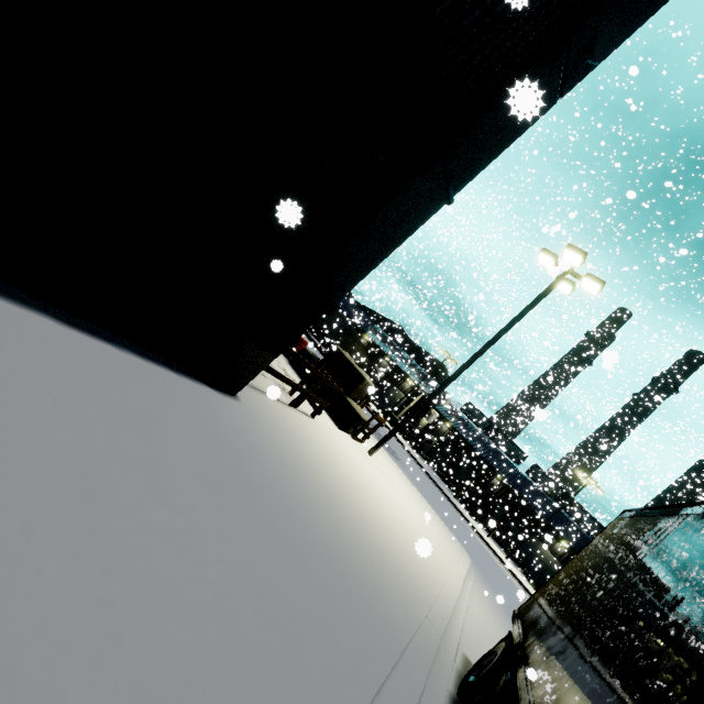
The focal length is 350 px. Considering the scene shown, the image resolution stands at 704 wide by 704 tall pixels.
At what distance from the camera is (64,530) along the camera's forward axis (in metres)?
2.02

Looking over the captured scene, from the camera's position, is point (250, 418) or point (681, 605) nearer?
point (681, 605)

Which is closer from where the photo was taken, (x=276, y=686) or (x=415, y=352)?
(x=276, y=686)

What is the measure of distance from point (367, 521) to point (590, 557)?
3.70 meters

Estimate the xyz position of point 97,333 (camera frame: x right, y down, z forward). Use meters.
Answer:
(-2.79, -0.20, 3.86)

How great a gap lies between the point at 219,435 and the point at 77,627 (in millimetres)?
2716

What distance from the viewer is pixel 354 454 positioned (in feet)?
34.4

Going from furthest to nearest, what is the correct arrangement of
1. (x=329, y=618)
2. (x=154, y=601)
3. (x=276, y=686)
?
(x=329, y=618)
(x=276, y=686)
(x=154, y=601)

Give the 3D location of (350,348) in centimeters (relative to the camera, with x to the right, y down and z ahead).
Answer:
(-19, -45, 4078)

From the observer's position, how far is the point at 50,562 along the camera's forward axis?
6.04 feet

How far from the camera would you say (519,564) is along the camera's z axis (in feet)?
129

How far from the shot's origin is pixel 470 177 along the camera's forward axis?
582cm

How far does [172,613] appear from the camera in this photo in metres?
2.17

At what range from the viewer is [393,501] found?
1005 cm

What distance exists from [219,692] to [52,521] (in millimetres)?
1384

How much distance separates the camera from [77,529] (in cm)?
209

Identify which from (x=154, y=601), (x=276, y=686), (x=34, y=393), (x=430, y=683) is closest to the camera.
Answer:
(x=154, y=601)

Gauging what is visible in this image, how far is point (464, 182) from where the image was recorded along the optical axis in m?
5.81

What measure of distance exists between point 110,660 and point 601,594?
4787mm

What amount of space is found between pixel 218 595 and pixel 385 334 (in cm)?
5042

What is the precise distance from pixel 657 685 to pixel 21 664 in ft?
11.0

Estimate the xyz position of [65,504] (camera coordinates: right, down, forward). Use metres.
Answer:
(-1.74, 0.93, 2.14)

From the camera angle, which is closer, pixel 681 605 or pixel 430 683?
pixel 681 605
